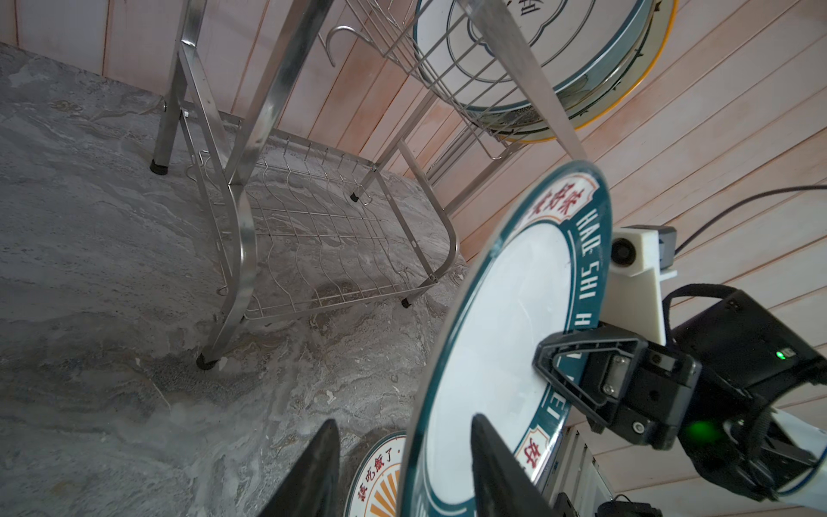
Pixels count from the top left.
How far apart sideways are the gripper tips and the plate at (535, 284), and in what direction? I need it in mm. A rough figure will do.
right by 78mm
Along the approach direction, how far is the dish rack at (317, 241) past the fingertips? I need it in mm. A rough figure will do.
350mm
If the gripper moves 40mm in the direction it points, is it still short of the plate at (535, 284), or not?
yes
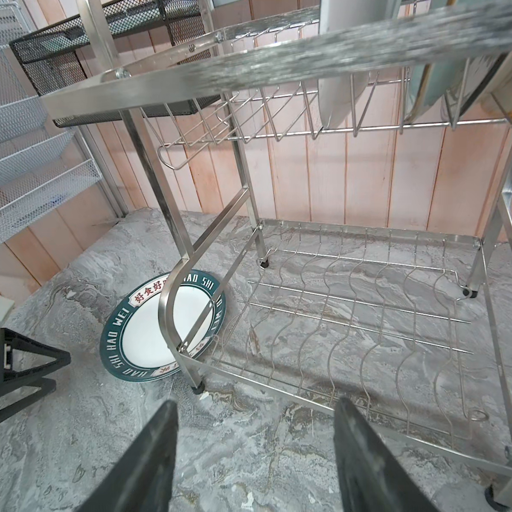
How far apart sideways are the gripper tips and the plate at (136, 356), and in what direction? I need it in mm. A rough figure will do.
left by 188mm
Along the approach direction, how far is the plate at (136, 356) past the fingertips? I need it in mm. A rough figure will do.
262mm
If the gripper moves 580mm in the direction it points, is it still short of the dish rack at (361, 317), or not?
no
